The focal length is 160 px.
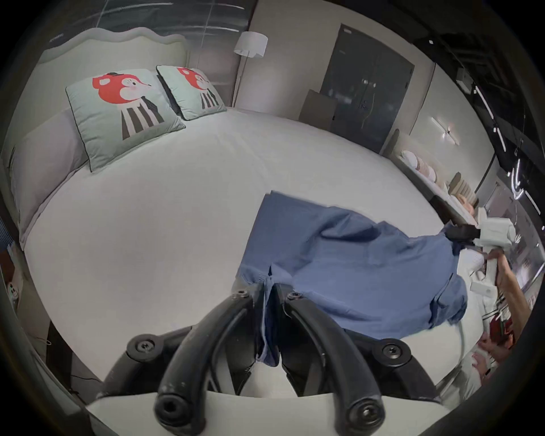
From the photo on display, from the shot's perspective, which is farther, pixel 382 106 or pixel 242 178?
pixel 382 106

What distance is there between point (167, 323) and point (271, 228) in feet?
0.64

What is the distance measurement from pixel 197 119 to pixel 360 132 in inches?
108.99

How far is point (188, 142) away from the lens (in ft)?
1.44

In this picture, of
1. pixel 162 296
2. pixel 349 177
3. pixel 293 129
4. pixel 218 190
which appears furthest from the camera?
pixel 293 129

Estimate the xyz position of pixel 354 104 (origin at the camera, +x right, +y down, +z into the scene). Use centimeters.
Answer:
(135.5, -188.9, 204.0)

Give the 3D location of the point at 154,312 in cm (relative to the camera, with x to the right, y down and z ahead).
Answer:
(-13.3, 10.7, 12.8)

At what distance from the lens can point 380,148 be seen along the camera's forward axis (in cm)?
245.3

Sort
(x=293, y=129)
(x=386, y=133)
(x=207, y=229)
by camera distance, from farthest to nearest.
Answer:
(x=386, y=133), (x=293, y=129), (x=207, y=229)

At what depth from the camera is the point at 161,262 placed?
0.573 feet

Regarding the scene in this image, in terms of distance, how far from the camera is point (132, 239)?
0.18 m

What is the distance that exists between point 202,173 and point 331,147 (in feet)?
2.26

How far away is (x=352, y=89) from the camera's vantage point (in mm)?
1867

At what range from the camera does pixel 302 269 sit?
204mm

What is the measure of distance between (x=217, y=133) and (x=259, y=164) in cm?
28.4

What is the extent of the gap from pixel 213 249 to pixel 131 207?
0.18 meters

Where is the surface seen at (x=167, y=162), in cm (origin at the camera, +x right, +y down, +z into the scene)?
(-26.6, -14.0, 33.7)

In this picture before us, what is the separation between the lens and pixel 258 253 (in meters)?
0.22

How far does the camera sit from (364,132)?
233.7 cm

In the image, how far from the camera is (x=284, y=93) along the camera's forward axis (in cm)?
207.1

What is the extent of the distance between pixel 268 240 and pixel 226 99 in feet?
8.40

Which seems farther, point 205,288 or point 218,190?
point 218,190

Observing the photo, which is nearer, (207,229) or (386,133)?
(207,229)
